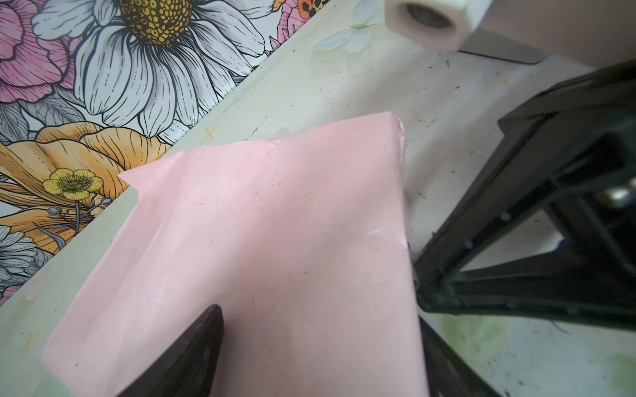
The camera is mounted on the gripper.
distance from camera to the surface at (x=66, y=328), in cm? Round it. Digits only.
13
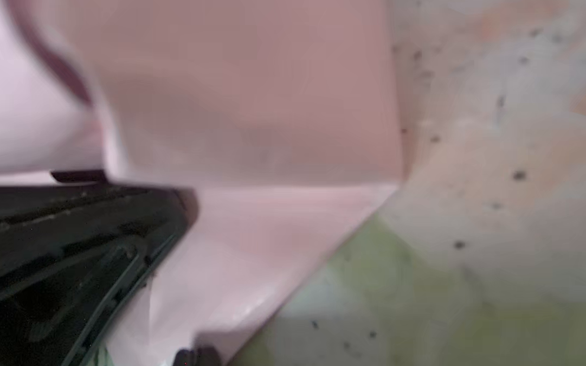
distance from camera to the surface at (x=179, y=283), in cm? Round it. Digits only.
10
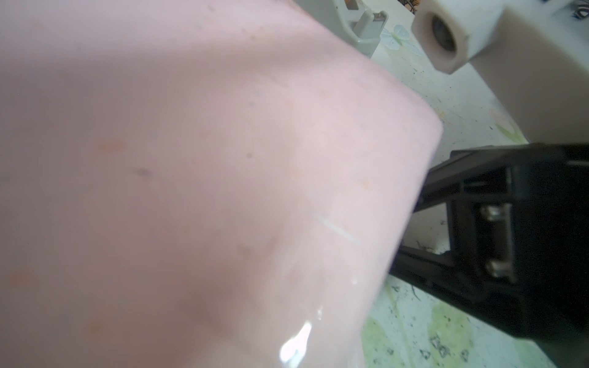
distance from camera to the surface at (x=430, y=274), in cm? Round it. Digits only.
10
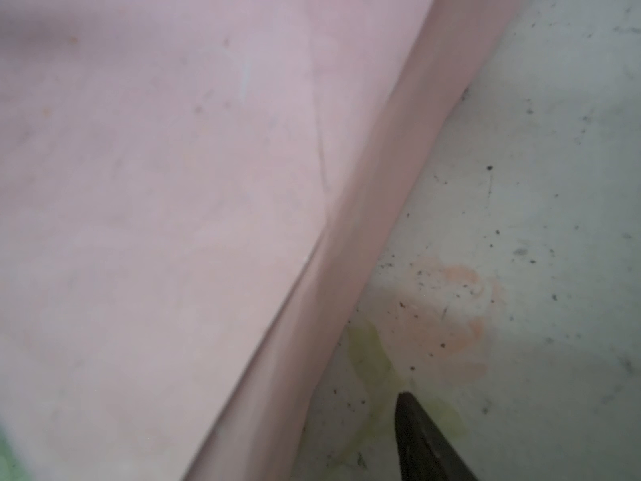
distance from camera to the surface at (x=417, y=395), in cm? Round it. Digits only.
10
